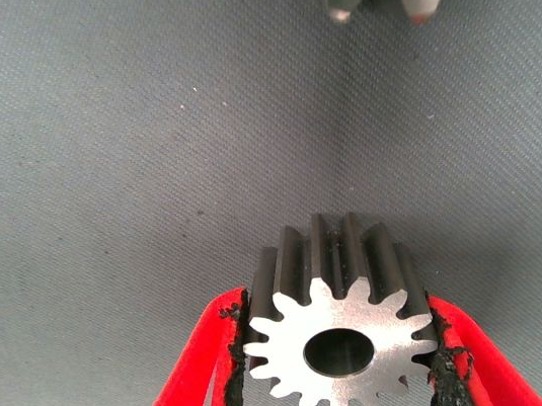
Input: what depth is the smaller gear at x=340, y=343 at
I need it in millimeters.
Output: 89
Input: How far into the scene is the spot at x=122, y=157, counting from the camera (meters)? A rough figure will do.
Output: 0.09
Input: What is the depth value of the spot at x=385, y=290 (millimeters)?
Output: 76
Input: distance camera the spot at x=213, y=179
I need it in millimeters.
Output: 95
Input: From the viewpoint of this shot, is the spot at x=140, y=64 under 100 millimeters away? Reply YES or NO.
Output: YES
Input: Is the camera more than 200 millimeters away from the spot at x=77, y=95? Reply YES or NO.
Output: NO
